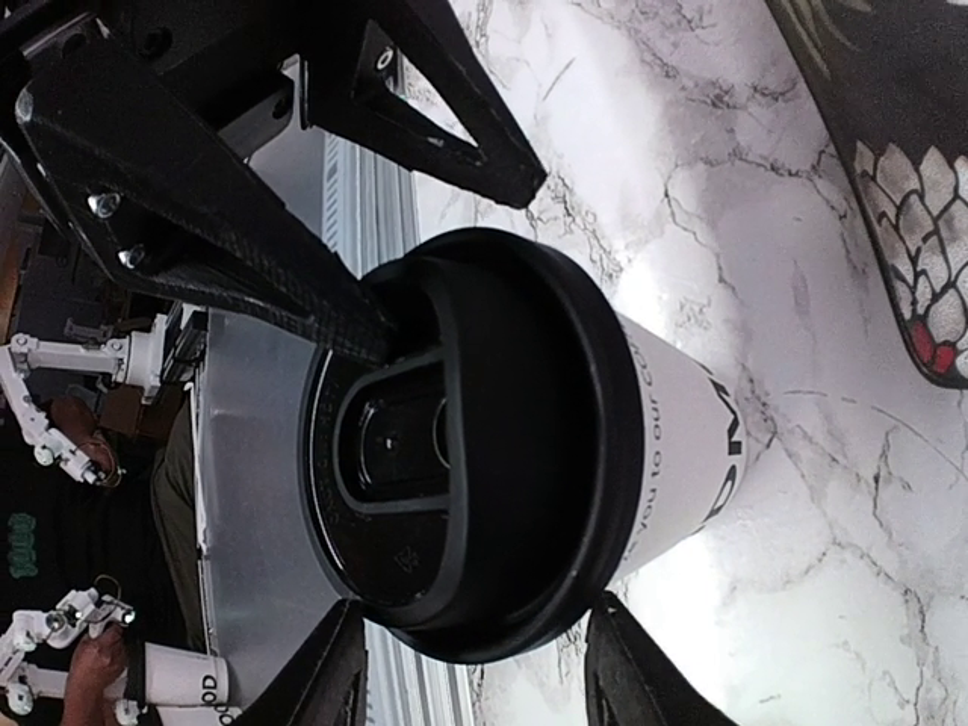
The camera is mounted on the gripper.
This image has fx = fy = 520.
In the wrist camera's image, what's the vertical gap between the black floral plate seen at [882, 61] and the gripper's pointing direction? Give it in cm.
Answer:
up by 12.6
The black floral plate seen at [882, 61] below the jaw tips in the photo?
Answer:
no
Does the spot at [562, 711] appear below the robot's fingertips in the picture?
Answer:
yes
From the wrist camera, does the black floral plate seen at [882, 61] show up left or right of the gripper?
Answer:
right
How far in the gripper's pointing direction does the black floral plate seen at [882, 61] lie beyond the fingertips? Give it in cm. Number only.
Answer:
8.5
